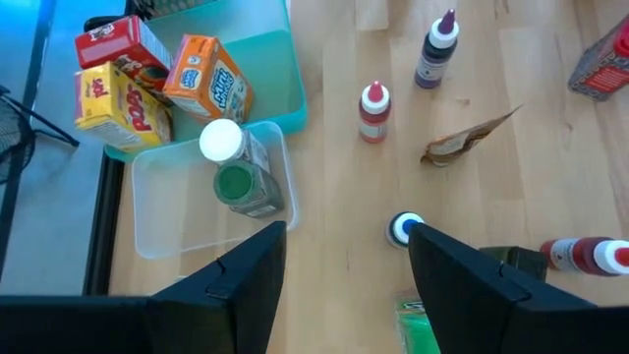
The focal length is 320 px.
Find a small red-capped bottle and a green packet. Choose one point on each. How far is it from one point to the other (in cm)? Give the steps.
Small red-capped bottle: at (374, 106), depth ≈ 32.0 cm
Green packet: at (414, 328), depth ≈ 24.6 cm
Gap across the image ≈ 19.0 cm
Depth gap = 32.0 - 24.6 = 7.4 cm
Straight-line distance = √(gap across the image² + depth gap²) = √(19.0² + 7.4²) = 20.4 cm
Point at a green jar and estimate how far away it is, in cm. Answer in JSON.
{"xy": [248, 191], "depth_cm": 30.4}
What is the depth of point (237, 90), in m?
0.397
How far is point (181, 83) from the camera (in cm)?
32.2
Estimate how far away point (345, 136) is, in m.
0.417
